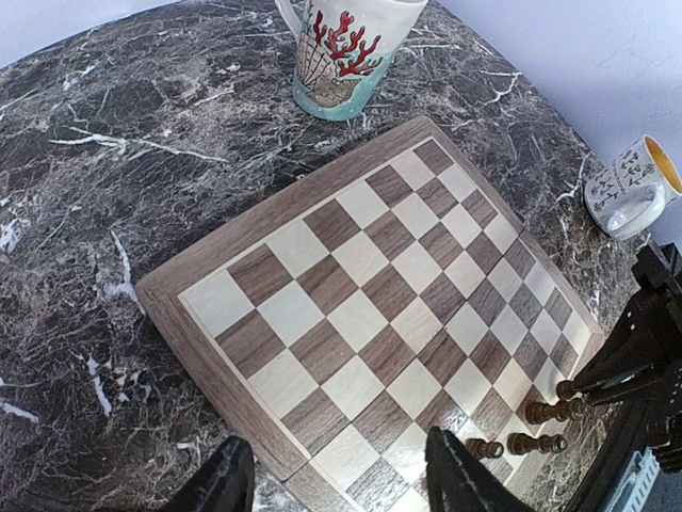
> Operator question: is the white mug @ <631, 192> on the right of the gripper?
Yes.
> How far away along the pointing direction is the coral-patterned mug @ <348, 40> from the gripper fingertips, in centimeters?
22.2cm.
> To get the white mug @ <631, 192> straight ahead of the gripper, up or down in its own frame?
Up.
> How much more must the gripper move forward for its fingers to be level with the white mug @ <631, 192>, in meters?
0.265m.
